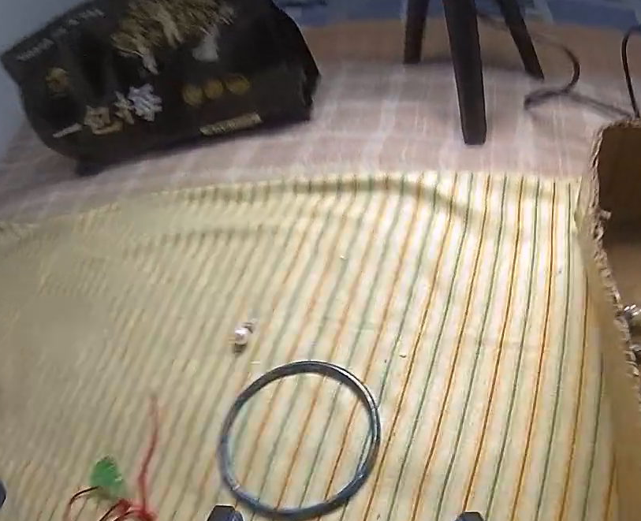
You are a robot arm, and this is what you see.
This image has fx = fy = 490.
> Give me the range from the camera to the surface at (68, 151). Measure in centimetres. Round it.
40 centimetres
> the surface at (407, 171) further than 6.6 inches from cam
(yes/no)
yes
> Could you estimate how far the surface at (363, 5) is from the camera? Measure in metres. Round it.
0.54 metres
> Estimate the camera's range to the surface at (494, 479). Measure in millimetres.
162 millimetres
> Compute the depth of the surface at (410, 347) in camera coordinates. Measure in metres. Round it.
0.21 metres
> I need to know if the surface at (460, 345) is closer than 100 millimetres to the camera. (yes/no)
no
